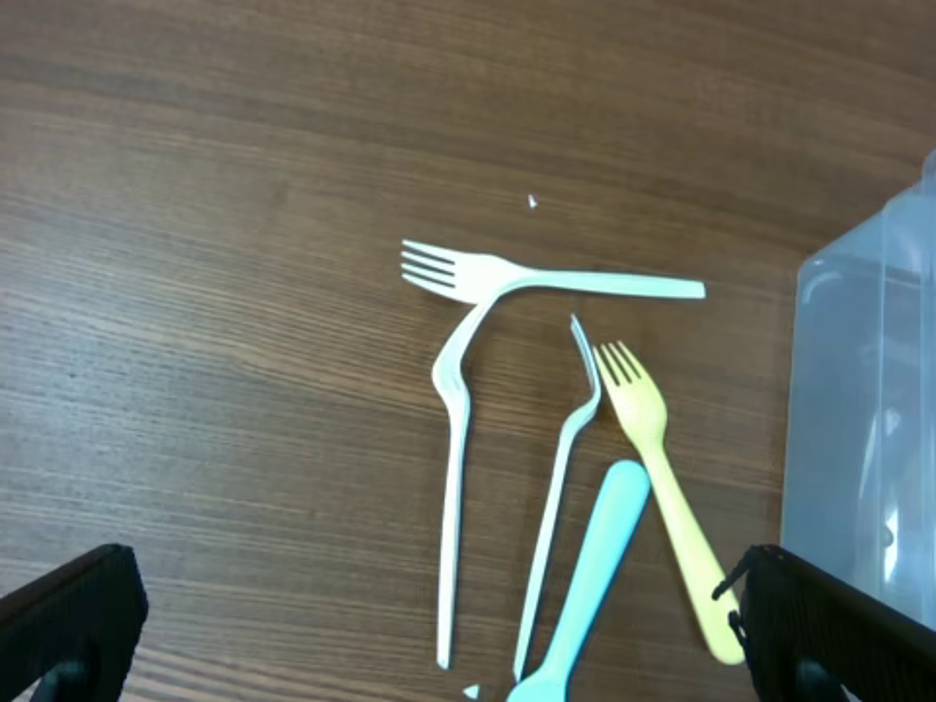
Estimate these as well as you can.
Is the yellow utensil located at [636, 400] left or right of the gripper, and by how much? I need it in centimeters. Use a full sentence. The horizontal offset in the image from the tool tip to the yellow utensil located at [636, 400] is 9.5 centimeters right.
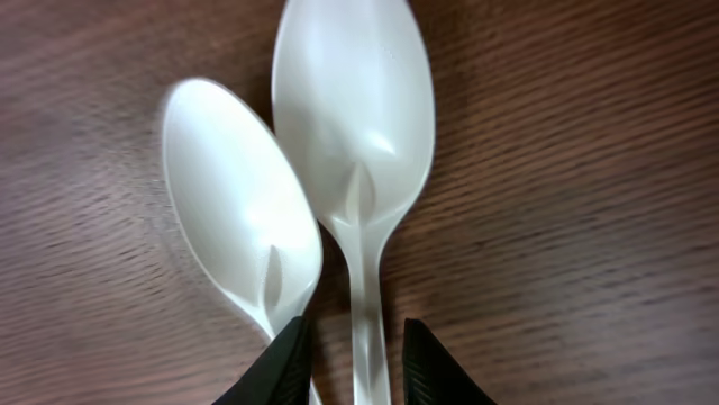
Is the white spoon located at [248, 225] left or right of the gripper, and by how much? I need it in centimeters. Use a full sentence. The horizontal offset in the image from the tool tip to the white spoon located at [248, 225] is 2.8 centimeters left.
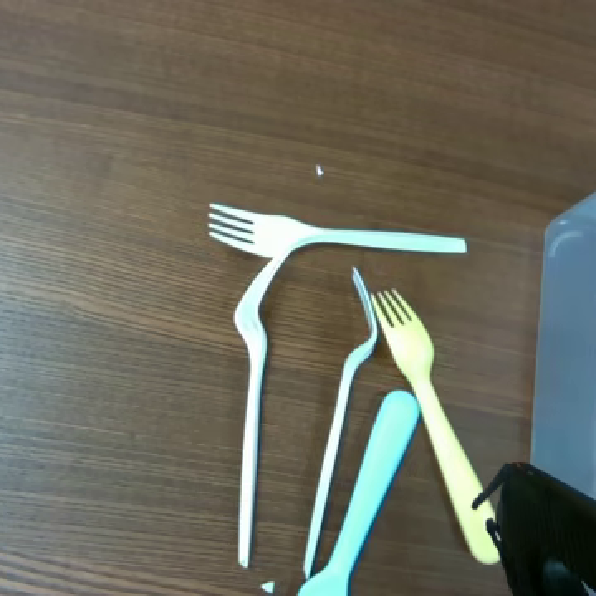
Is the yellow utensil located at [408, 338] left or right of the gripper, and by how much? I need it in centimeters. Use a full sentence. The horizontal offset in the image from the tool tip to the yellow utensil located at [408, 338] is 9.5 centimeters right.
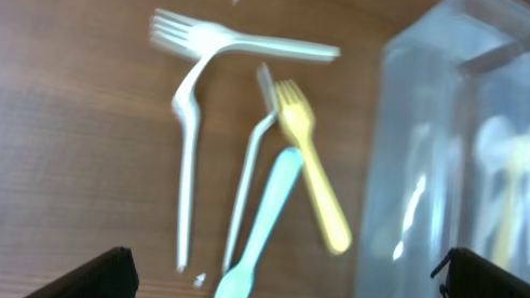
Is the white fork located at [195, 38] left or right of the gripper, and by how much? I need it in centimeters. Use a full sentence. The horizontal offset in the image from the tool tip to the white fork located at [195, 38] is 8.1 centimeters left.
